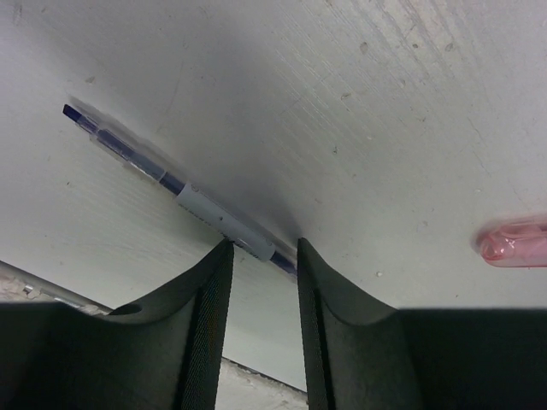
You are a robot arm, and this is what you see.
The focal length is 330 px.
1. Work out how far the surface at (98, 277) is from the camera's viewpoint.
160 mm
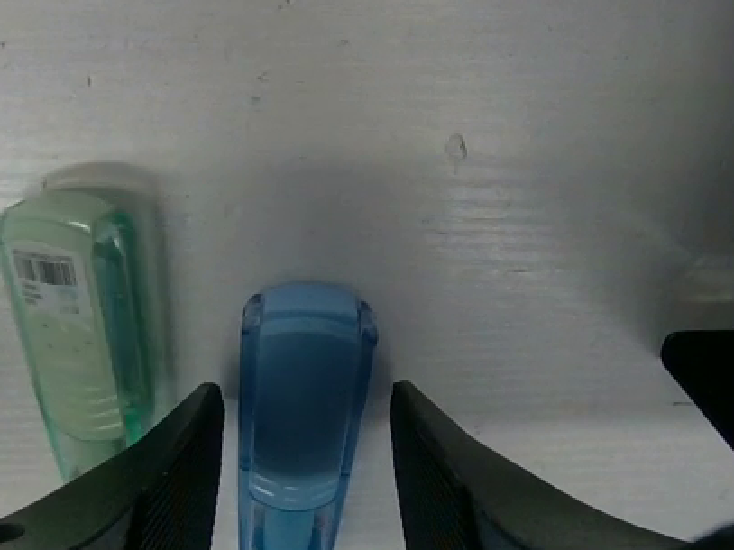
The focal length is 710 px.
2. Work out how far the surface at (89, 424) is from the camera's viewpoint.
140 mm
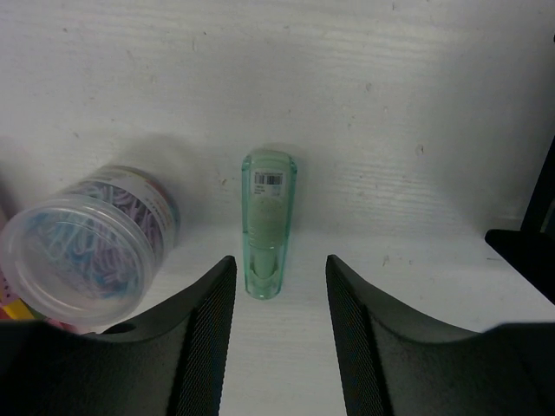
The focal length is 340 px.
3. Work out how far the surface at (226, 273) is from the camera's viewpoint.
124 mm
